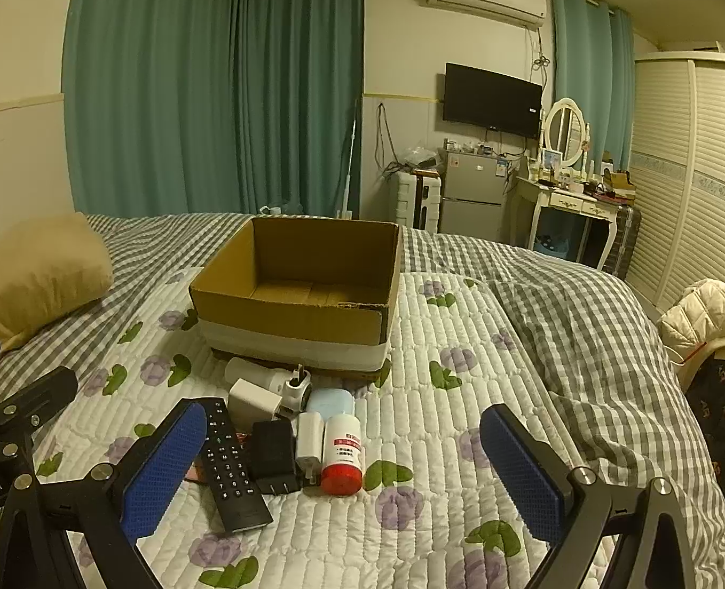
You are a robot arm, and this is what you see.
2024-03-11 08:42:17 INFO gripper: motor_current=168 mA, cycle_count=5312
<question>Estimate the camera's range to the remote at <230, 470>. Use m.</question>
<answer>0.223</answer>
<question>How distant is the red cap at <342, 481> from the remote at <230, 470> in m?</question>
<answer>0.091</answer>
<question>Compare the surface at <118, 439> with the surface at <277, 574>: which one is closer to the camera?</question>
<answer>surface at <277, 574></answer>
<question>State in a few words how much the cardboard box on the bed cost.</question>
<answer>Can't tell from a photo.</answer>
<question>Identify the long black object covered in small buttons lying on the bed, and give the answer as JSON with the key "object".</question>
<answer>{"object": "remote control"}</answer>
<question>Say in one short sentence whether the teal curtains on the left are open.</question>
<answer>No, the teal curtains on the left are drawn closed.</answer>
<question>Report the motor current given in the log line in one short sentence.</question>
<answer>The motor current is 168 mA.</answer>
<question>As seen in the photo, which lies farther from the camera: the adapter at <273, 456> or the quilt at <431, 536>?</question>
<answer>adapter</answer>
